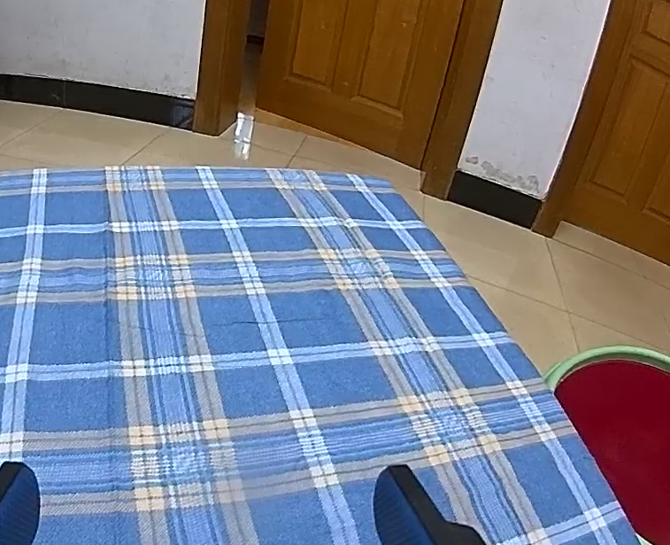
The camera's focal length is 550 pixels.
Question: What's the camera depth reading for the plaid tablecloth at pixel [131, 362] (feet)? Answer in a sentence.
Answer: The depth is 0.9 ft.

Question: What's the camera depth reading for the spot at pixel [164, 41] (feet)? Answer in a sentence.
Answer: The depth is 6.0 ft.

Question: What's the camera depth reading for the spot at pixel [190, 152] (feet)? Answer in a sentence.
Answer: The depth is 6.0 ft.

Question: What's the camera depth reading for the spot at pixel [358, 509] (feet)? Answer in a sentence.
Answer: The depth is 0.8 ft.

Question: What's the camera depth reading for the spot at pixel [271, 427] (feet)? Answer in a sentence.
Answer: The depth is 0.9 ft.

